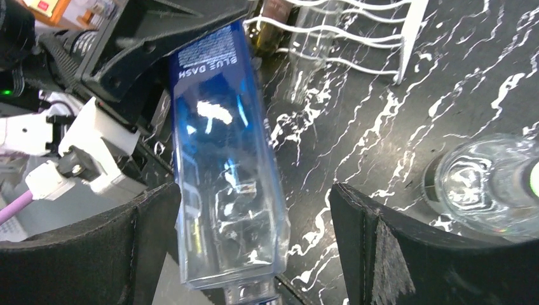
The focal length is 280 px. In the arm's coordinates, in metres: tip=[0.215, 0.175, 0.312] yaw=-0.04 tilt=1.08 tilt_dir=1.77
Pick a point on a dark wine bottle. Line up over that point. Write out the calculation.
Dark wine bottle: pixel (264, 34)
Going straight down, the gripper lands at: (260, 188)
Gap right in the image: about -0.094 m
Gap up in the image: about 0.246 m
Image right, in the arm's axes = (cos(yaw), sin(yaw)) = (cos(-0.04), sin(-0.04)) = (0.999, -0.040)
Image up, in the arm's axes = (-sin(yaw), cos(yaw)) = (0.040, 0.999)
Move = gap right * image right + gap up * image up = -0.094 * (0.999, -0.040) + 0.246 * (0.040, 0.999) = (-0.084, 0.250) m
Target = tip + move = (0.215, 0.175) + (-0.084, 0.250) = (0.131, 0.425) m
Distance to move = sqrt((-0.084)^2 + 0.250^2) = 0.264 m
Lined up before the move (within 0.02 m)? 0.264 >= 0.02, so no
